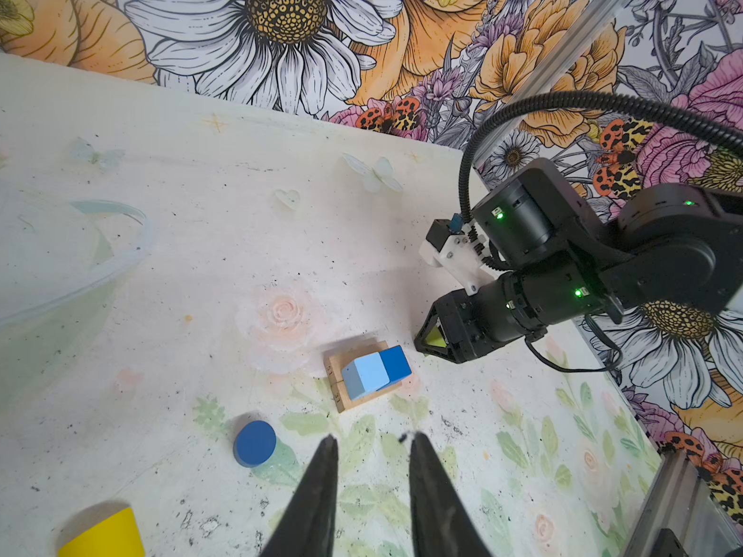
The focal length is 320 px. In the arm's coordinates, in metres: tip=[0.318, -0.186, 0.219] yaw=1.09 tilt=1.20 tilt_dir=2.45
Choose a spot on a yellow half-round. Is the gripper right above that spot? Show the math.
Yellow half-round: at (102, 543)
Where the gripper would land: (239, 514)
Gap right in the image ≈ -0.075 m
Gap up in the image ≈ -0.016 m
Image right, in the arm's axes = (cos(yaw), sin(yaw)) = (cos(1.09), sin(1.09)) = (0.462, 0.887)
Image up, in the arm's axes = (-sin(yaw), cos(yaw)) = (-0.887, 0.462)
Move = gap right × image right + gap up × image up = -0.075 × (0.462, 0.887) + (-0.016) × (-0.887, 0.462) = (-0.020, -0.074) m
Target = tip + move = (0.318, -0.186) + (-0.020, -0.074) = (0.298, -0.260) m
Length of the move = √((-0.020)² + (-0.074)²) = 0.077 m
Lined up (within 0.02 m)? 0.077 ≥ 0.02, so no
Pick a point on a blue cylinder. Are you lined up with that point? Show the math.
Blue cylinder: at (254, 442)
Where the gripper would land: (239, 514)
Gap right in the image ≈ -0.002 m
Gap up in the image ≈ 0.042 m
Image right, in the arm's axes = (cos(yaw), sin(yaw)) = (cos(1.09), sin(1.09)) = (0.462, 0.887)
Image up, in the arm's axes = (-sin(yaw), cos(yaw)) = (-0.887, 0.462)
Move = gap right × image right + gap up × image up = -0.002 × (0.462, 0.887) + 0.042 × (-0.887, 0.462) = (-0.038, 0.018) m
Target = tip + move = (0.318, -0.186) + (-0.038, 0.018) = (0.280, -0.168) m
Length of the move = √((-0.038)² + 0.018²) = 0.042 m
Lined up (within 0.02 m)? 0.042 ≥ 0.02, so no
